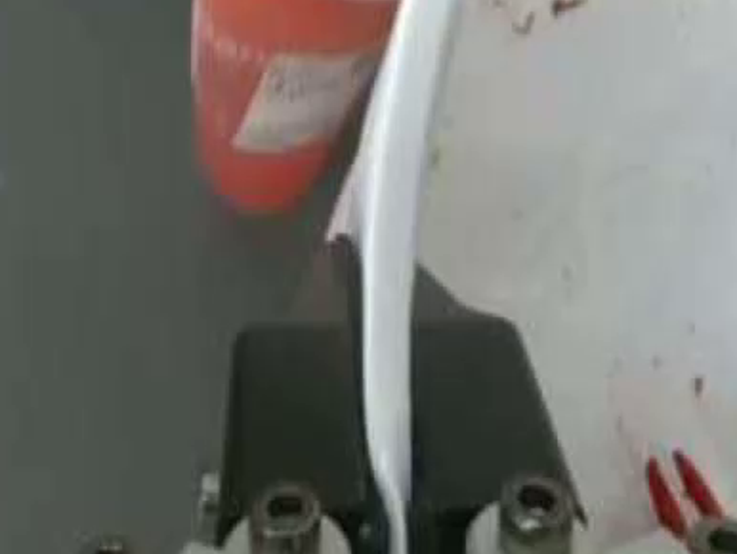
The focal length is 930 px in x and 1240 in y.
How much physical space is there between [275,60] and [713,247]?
118 mm

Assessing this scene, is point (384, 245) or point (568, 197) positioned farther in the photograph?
point (568, 197)

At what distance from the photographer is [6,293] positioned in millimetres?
352

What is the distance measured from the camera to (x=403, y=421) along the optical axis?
0.110 metres

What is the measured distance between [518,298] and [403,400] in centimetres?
8.3

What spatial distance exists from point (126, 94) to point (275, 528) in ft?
1.019

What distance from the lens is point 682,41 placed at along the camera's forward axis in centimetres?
19.7

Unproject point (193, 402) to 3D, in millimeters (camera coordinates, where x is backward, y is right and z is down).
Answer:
(-370, -71, 37)

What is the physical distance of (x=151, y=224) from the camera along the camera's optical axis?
374 mm

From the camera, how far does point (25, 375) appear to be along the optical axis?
1.147 feet

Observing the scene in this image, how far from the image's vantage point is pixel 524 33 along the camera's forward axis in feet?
0.596

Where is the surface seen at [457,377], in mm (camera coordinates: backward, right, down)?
(-118, 11, 9)

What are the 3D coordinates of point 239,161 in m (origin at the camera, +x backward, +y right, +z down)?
(-0.328, -0.047, -0.031)

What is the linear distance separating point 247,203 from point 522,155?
20.6cm

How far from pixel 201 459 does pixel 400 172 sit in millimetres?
273

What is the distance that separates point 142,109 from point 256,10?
16.0cm

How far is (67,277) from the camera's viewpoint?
14.17 inches

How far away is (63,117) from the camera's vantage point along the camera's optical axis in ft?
1.210

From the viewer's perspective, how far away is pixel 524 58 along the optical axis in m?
0.183
